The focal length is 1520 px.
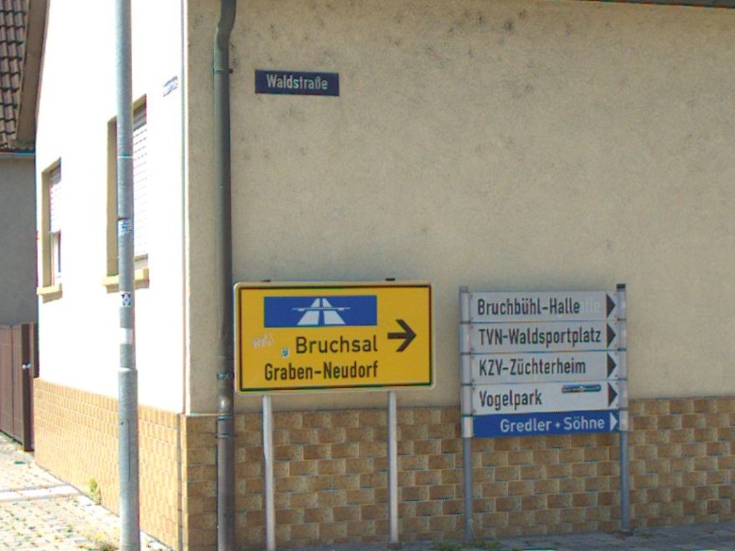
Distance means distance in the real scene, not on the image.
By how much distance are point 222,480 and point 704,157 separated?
14.2 feet

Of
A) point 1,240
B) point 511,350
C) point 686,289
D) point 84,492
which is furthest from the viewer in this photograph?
point 1,240

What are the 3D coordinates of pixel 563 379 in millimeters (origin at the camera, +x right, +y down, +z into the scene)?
(1388, 706, 10871)

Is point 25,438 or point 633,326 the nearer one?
point 633,326

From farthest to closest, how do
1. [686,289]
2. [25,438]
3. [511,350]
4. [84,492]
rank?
1. [25,438]
2. [84,492]
3. [686,289]
4. [511,350]

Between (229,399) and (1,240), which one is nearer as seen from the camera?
(229,399)

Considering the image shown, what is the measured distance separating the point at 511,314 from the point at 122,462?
3.59 m

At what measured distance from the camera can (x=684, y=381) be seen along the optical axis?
37.3ft

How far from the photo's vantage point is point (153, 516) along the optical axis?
1125cm

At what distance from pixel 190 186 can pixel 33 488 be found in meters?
5.58

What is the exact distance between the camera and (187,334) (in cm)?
1017

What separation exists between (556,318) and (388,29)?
2253 mm

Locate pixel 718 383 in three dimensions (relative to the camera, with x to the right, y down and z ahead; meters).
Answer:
(2.62, 0.77, 11.44)

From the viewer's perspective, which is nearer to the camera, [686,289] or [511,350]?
[511,350]

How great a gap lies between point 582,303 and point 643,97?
5.18ft

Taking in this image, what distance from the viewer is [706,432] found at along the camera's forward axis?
1134 centimetres

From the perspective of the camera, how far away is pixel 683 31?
37.7ft

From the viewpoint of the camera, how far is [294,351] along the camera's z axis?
10.1 metres

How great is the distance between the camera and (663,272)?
37.2 ft

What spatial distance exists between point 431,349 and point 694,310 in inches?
89.2

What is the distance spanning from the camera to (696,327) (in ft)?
37.3

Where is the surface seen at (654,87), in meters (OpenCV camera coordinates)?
(2.11, -1.33, 11.34)

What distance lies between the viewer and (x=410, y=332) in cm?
1035
